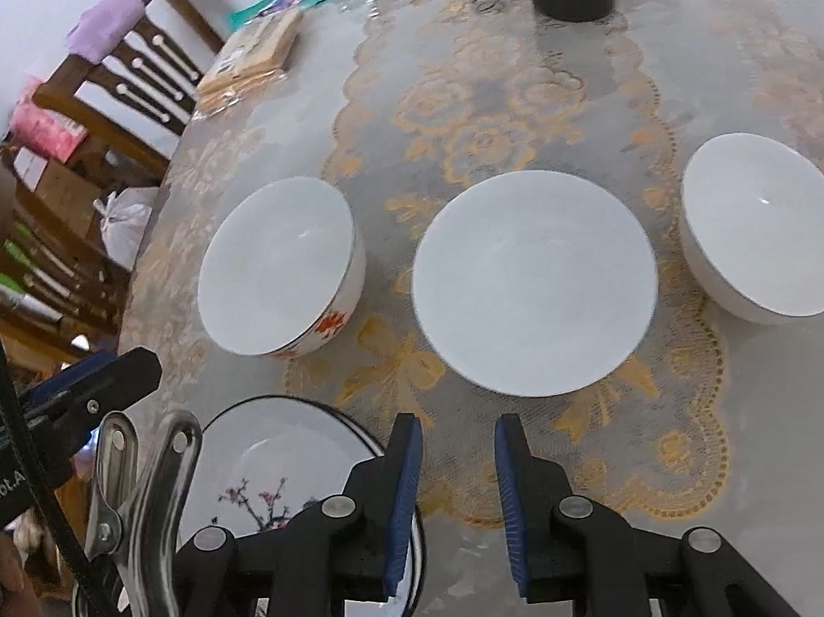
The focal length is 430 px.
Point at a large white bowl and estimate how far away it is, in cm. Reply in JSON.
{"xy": [535, 272], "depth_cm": 24.9}
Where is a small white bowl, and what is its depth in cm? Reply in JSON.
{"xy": [281, 275], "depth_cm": 30.2}
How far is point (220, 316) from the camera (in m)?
0.26
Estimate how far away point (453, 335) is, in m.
0.22
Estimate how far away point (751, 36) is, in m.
0.32
